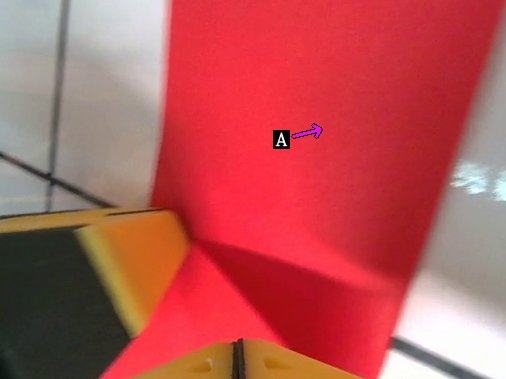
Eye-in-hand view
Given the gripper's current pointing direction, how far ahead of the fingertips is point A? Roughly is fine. 2 inches
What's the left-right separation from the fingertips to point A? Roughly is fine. right: 1 inch
